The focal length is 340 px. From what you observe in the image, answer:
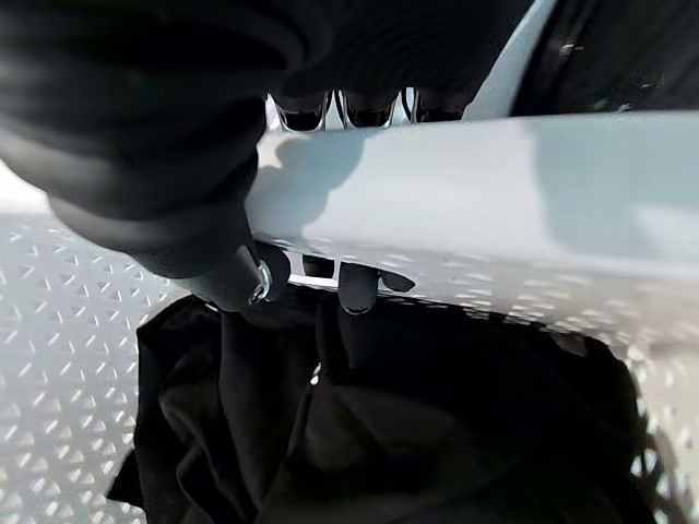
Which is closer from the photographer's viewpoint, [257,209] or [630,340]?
[257,209]

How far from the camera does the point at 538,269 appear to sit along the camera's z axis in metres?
0.070

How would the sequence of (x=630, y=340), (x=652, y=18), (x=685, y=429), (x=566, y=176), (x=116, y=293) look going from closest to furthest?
(x=566, y=176)
(x=685, y=429)
(x=630, y=340)
(x=116, y=293)
(x=652, y=18)

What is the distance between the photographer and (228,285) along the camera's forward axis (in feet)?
0.288

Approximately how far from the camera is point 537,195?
0.063 m

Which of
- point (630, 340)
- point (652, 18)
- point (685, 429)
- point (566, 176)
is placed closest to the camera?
point (566, 176)

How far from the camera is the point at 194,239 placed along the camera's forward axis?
0.065 m

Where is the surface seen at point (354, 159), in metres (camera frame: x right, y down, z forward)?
(0.005, -0.026, 0.077)

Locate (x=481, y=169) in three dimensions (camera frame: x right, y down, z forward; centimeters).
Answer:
(2.9, -2.1, 6.7)

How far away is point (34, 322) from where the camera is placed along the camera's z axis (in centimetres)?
16.9

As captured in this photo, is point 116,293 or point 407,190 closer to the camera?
point 407,190

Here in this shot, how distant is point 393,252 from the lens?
0.085 m

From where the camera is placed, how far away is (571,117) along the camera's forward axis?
0.064 meters

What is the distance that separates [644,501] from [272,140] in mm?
149

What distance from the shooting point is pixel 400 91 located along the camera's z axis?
0.086m

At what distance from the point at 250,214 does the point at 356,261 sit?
0.033 metres

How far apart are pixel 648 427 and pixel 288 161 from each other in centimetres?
13.4

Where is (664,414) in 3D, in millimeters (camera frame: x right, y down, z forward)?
(96, 40, 97)

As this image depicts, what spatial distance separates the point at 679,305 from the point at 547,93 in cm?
27.2

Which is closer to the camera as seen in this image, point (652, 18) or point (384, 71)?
point (384, 71)

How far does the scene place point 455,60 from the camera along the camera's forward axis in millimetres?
69

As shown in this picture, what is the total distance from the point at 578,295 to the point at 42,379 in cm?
23.3
